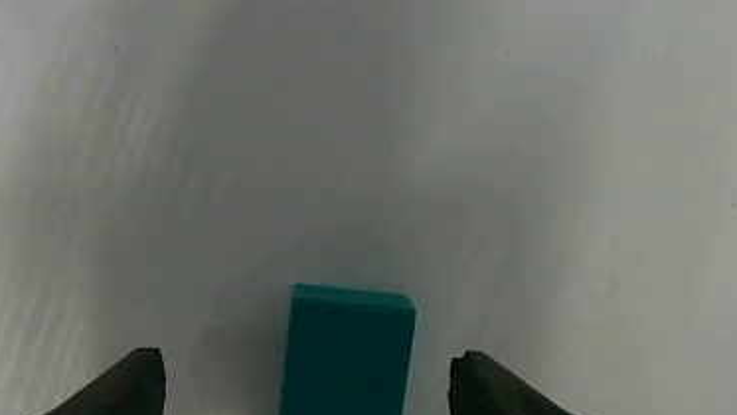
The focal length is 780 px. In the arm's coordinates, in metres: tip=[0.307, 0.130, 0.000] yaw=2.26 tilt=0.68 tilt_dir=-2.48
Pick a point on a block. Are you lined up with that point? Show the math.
Block: pixel (350, 338)
Going straight down, the gripper lands at: (303, 366)
Error right in the picture ≈ 0.009 m
Error up in the picture ≈ 0.005 m
Picture right, in the arm's axes = (cos(yaw), sin(yaw)) = (cos(2.26), sin(2.26)) = (-0.636, 0.772)
Picture up, in the arm's axes = (-sin(yaw), cos(yaw)) = (-0.772, -0.636)
Move = error right × picture right + error up × picture up = 0.009 × (-0.636, 0.772) + 0.005 × (-0.772, -0.636) = (-0.010, 0.004) m
Goal = tip + move = (0.307, 0.130) + (-0.010, 0.004) = (0.297, 0.134) m
Length of the move = √((-0.010)² + 0.004²) = 0.011 m
Lined up (within 0.02 m)? 0.011 < 0.02, so yes
